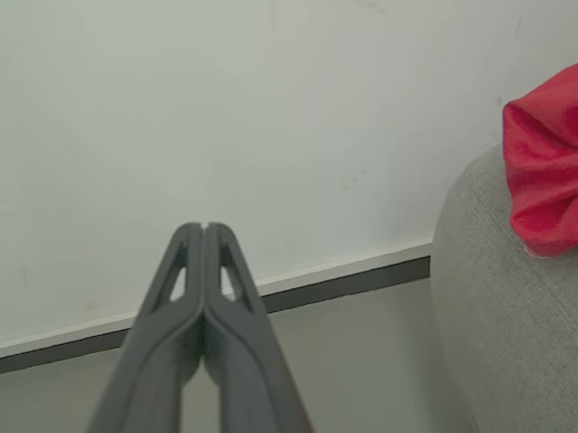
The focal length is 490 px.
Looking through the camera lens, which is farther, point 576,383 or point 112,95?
point 112,95

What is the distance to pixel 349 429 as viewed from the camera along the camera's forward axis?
2.044 ft

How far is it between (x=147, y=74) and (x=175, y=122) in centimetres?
7.2

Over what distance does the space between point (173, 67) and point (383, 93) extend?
0.873ft

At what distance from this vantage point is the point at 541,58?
2.057 ft

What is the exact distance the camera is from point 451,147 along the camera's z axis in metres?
0.684

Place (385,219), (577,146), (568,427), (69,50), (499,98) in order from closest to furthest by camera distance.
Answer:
(568,427) < (577,146) < (69,50) < (499,98) < (385,219)

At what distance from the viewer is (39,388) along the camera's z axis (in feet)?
2.664

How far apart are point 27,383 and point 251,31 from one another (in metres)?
0.730

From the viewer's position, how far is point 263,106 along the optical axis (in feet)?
2.083

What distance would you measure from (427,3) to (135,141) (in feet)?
1.313

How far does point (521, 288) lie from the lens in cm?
33.1

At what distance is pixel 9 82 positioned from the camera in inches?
23.23

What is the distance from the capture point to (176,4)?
56.0cm

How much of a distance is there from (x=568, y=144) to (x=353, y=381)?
18.11 inches

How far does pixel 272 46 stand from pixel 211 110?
11.2cm

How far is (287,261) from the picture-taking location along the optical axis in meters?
0.769

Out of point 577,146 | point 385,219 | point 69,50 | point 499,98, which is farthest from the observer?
point 385,219

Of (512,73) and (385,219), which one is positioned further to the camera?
(385,219)

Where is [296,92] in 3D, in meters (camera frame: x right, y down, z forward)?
(0.008, -0.159, 0.628)

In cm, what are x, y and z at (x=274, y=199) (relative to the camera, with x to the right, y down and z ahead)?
(-2.4, -2.5, 71.0)

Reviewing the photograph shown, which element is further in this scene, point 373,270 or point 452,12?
point 373,270

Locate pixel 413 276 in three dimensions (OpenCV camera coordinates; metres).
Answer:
(0.187, 0.092, 0.789)
